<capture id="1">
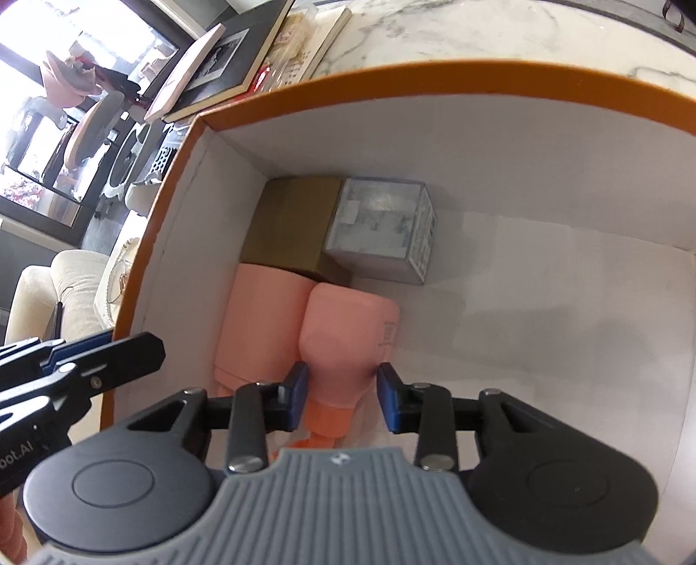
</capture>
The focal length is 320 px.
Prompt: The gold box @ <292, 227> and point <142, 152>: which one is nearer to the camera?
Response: the gold box @ <292, 227>

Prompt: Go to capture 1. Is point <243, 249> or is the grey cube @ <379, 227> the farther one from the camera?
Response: point <243, 249>

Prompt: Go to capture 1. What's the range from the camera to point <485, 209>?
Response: 0.169 metres

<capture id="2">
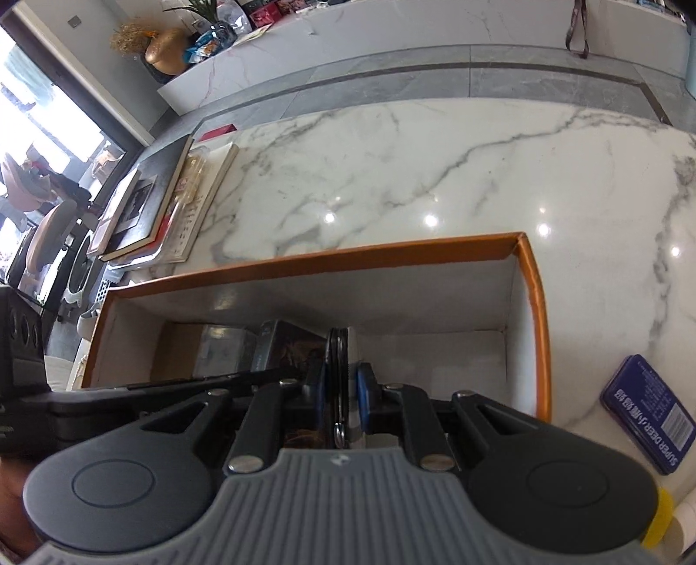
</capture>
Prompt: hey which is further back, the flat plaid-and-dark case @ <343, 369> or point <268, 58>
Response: point <268, 58>

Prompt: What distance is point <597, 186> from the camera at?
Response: 0.212 metres

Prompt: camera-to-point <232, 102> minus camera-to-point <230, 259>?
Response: 1.264 metres

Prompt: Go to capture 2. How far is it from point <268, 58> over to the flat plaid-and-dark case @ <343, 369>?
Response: 1.845 metres

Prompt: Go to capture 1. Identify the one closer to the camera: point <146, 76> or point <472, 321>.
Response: point <472, 321>

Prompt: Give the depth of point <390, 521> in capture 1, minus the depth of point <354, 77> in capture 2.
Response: -1.157 metres

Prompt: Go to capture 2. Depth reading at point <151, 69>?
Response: 1.541 metres

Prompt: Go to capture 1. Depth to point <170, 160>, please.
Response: 0.364 metres

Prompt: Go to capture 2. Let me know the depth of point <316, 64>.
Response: 1.374 metres

